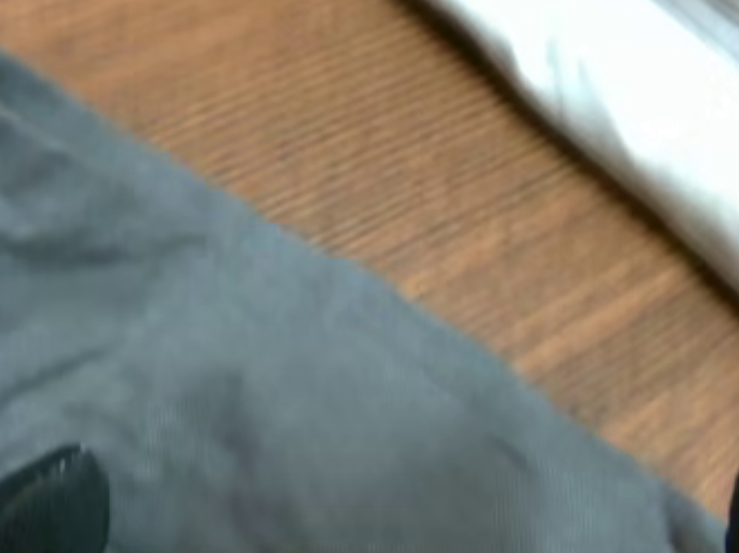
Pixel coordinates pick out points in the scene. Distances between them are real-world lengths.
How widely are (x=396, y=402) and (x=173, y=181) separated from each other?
0.06m

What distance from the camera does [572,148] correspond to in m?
0.15

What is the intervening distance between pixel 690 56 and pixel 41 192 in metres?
0.12

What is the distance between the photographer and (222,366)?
0.12 meters

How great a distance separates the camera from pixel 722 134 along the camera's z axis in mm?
126

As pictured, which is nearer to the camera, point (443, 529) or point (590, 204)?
point (443, 529)

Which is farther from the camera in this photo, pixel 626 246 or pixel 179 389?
pixel 626 246

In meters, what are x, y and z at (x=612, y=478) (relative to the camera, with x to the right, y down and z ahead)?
(0.040, 0.033, 0.118)

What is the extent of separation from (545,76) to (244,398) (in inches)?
3.24

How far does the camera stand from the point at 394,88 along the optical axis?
15.5 cm

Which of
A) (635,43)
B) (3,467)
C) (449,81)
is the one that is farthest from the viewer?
(449,81)

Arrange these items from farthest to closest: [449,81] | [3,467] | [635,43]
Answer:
1. [449,81]
2. [635,43]
3. [3,467]

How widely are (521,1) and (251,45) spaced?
5.9 cm

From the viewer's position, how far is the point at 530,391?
0.12 meters

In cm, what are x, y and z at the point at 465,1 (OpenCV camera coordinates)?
(2.0, -5.7, 14.5)

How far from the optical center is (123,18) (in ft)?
0.52

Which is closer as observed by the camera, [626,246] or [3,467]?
[3,467]

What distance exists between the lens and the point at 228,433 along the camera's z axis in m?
0.12

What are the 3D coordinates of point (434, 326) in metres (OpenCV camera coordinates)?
(0.012, 0.009, 0.129)

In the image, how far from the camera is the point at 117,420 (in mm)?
116

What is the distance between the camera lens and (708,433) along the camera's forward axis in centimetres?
12.3

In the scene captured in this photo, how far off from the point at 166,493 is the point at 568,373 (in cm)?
6.8

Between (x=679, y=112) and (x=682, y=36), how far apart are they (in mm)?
16
